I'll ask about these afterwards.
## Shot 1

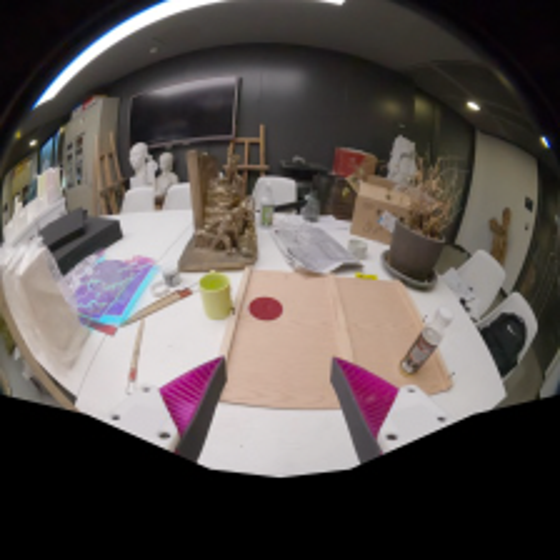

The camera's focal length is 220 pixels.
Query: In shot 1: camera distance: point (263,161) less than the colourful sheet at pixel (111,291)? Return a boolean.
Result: false
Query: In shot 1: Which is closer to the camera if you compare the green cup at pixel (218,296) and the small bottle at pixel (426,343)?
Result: the small bottle
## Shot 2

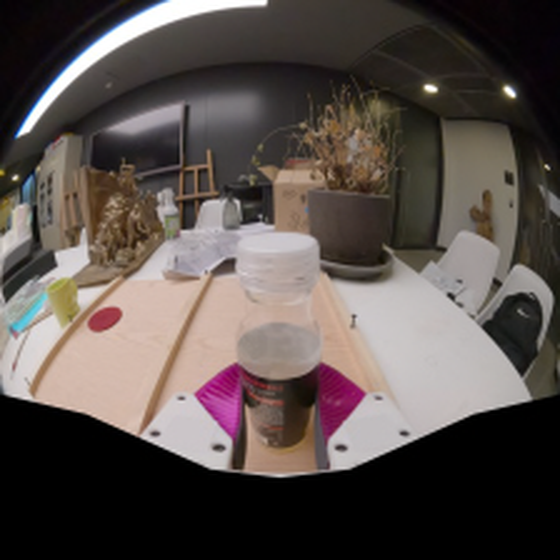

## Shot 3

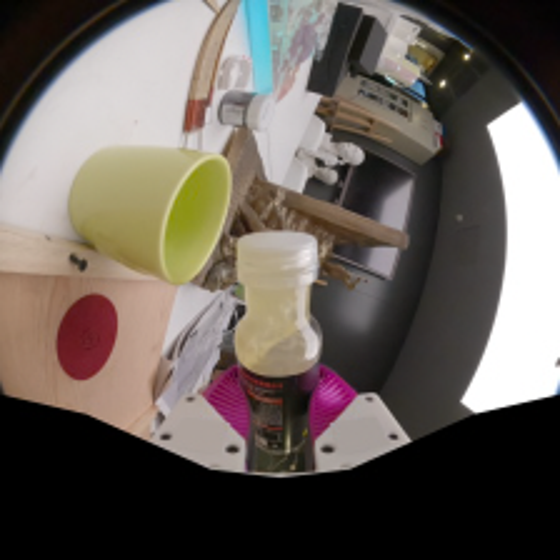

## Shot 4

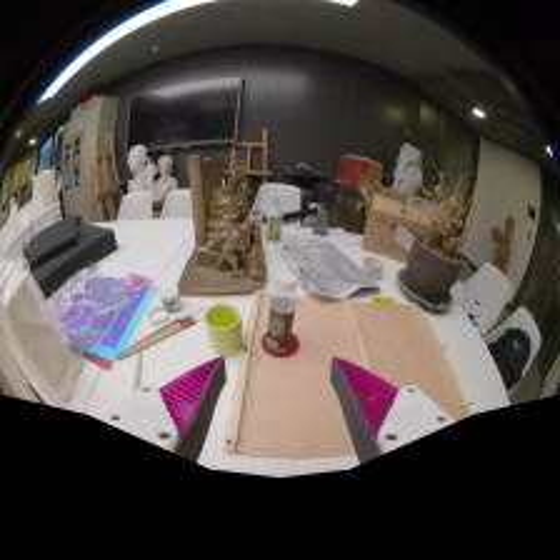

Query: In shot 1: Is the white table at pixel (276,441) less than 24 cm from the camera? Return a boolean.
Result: false
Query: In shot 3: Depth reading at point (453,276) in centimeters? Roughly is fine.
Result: 197 cm
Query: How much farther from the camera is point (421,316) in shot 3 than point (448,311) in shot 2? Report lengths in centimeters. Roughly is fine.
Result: 203 cm
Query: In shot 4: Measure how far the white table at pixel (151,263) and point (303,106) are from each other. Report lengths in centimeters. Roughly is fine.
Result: 237 cm
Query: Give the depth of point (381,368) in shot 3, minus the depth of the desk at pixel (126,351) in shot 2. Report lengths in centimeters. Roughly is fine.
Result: 229 cm
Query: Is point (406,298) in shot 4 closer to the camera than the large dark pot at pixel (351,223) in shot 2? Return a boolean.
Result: false
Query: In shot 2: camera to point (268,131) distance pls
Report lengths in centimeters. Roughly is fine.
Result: 212 cm
